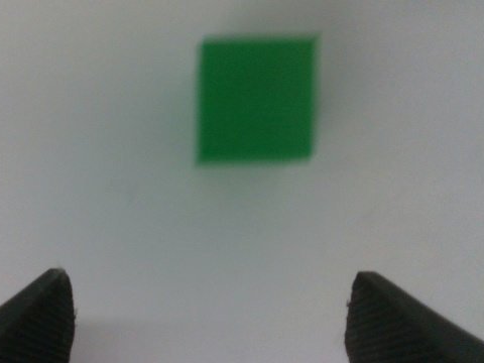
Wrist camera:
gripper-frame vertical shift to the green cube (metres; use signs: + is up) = +0.05
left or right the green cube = right
